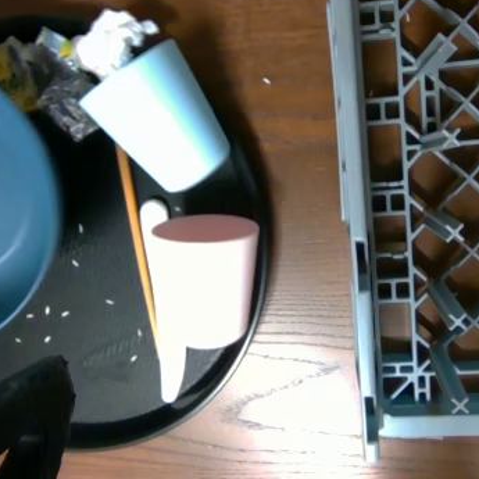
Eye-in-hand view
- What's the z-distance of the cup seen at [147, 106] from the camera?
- Around 0.298 m.
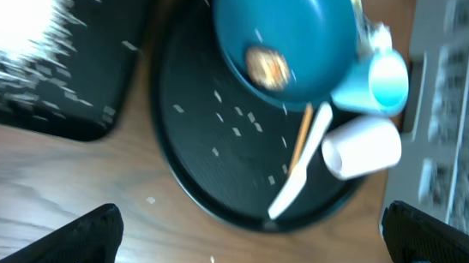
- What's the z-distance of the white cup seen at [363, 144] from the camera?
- Around 0.363 m.
